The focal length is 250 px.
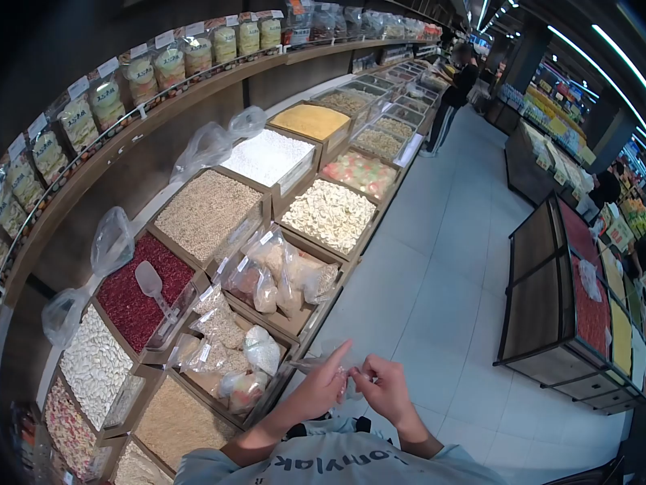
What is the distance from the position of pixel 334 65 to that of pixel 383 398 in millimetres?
2104

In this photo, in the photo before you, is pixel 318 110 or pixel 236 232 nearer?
pixel 236 232

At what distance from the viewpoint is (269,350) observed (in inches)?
27.87

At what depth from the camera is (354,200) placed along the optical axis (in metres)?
1.045

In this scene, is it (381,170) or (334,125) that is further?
(381,170)

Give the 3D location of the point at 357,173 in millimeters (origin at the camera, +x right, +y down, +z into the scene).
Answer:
(170, -349, 1211)

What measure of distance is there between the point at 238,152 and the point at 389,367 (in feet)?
3.117

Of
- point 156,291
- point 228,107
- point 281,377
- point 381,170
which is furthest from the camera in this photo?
point 381,170

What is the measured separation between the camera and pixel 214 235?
0.717 m

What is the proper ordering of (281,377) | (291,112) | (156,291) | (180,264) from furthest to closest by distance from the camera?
(291,112) → (281,377) → (180,264) → (156,291)

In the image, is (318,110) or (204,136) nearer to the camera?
(204,136)

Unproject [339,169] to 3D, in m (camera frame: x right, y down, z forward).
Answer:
(0.078, -0.361, 1.193)

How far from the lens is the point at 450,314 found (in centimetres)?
180.6

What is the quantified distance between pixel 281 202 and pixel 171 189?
0.461 meters

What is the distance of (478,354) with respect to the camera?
5.316ft

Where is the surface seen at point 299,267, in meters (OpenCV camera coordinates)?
(-0.082, 0.086, 0.858)

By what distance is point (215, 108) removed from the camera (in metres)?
0.901

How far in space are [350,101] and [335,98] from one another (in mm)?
107

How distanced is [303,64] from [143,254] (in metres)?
1.503

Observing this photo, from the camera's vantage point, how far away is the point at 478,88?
5245 mm

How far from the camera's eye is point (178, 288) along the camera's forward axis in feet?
2.071

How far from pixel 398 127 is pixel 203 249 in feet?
5.140

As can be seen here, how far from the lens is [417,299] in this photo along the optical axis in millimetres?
1827
